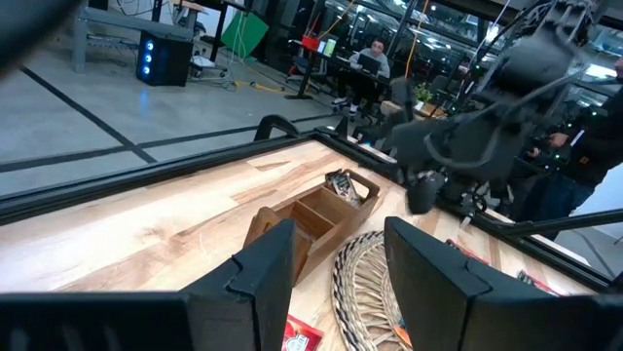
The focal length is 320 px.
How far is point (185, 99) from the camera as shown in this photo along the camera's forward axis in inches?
125.23

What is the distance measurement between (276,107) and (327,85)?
0.811 m

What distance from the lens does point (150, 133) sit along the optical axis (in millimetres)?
2333

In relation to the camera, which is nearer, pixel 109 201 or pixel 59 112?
pixel 109 201

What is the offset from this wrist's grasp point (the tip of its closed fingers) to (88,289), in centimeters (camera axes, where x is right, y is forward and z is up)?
(-20.1, 15.5, -7.4)

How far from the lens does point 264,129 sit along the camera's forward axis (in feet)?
2.492

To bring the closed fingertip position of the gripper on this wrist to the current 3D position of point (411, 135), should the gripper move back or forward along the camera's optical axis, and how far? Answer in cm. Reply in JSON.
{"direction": "forward", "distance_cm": 25.5}

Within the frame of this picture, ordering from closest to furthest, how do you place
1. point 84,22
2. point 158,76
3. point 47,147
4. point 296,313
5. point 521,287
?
point 521,287 → point 296,313 → point 47,147 → point 84,22 → point 158,76

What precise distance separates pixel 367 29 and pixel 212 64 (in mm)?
1992

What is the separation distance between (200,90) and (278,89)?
1.384m

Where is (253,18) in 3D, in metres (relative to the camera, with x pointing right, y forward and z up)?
(-0.737, 3.870, 1.980)

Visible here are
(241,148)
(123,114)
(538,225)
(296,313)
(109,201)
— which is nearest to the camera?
(296,313)

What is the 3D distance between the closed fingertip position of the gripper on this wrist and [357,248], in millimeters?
365

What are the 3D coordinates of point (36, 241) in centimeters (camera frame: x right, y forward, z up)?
(-25.3, 28.6, -5.7)

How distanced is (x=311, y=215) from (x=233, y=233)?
105mm

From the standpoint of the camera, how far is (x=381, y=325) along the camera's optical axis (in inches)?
13.70

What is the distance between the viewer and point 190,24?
3574 mm

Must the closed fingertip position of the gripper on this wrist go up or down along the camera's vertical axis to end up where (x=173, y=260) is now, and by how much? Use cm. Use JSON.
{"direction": "down", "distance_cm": 6.6}

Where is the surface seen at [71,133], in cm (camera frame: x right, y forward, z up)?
(-151.4, 195.6, 28.7)

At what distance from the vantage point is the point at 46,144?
1.767 meters

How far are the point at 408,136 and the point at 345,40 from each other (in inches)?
153.21

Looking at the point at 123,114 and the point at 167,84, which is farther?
the point at 167,84

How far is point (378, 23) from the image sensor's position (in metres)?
3.753

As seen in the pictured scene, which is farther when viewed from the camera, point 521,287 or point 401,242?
point 401,242

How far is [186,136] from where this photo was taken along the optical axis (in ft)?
8.183

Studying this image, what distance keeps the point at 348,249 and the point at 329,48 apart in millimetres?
3745

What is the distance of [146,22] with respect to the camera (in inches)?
126.62
